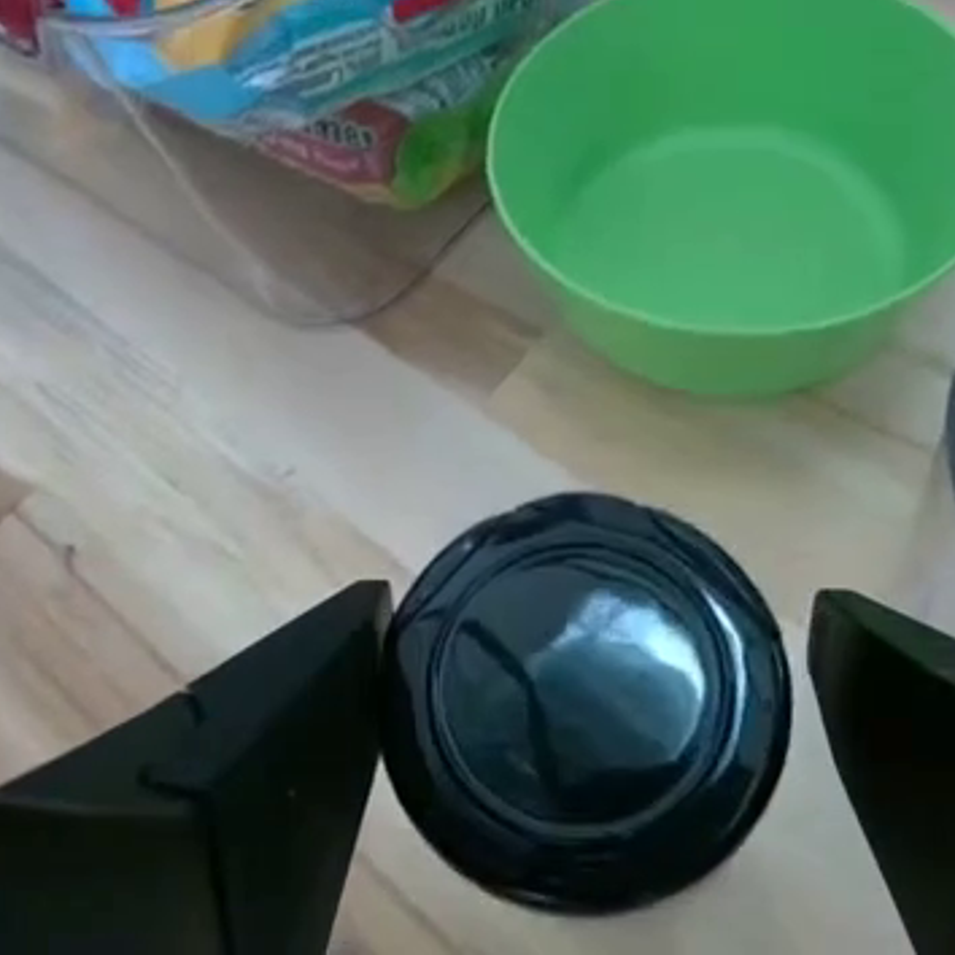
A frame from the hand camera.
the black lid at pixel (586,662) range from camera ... 92 millimetres
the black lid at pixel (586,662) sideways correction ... Left by 4 millimetres
